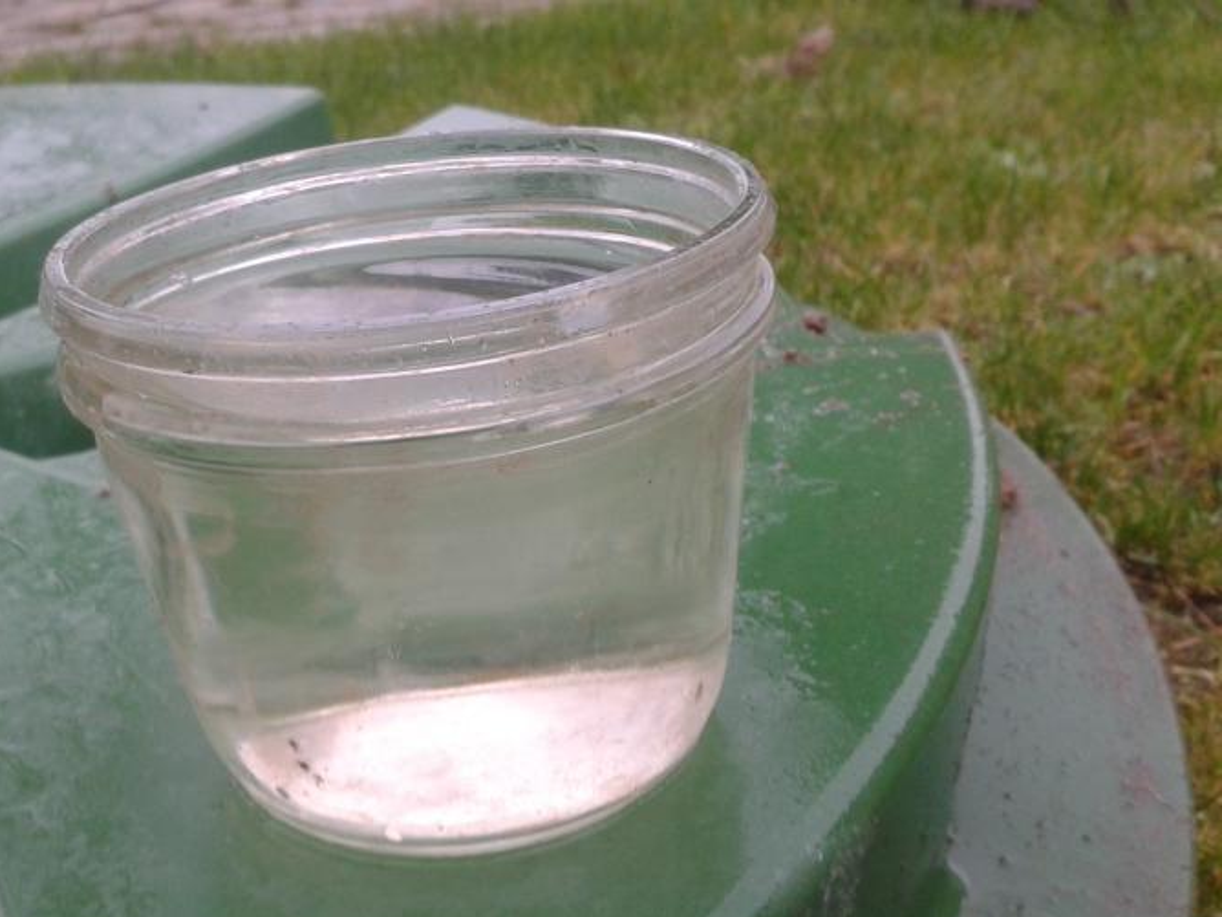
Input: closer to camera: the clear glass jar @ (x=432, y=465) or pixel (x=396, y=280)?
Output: the clear glass jar @ (x=432, y=465)
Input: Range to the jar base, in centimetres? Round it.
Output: around 32 centimetres
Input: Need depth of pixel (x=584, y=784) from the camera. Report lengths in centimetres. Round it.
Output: around 33 centimetres
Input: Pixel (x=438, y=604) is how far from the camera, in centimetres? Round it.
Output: around 31 centimetres
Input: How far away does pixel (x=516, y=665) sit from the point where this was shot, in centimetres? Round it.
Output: around 32 centimetres
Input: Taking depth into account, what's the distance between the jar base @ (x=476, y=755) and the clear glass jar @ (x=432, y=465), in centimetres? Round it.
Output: around 4 centimetres
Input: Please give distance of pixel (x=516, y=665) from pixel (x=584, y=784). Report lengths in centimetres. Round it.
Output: around 2 centimetres
